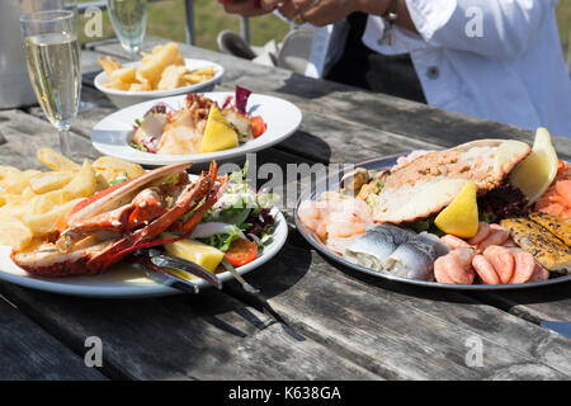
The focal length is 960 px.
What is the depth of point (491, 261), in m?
0.91
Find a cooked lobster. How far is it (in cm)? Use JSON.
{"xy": [126, 221], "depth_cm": 87.6}
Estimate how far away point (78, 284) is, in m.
0.89
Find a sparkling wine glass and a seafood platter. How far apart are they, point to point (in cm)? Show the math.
Sparkling wine glass: pixel (55, 67), depth ≈ 115.7 cm
Seafood platter: pixel (196, 127), depth ≈ 121.4 cm
Gap in the image plane ≈ 17.8 cm
Depth gap = 121.4 - 115.7 = 5.7 cm
Straight-line distance = √(gap in the image plane² + depth gap²) = √(17.8² + 5.7²) = 18.7 cm
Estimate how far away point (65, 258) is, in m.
0.88
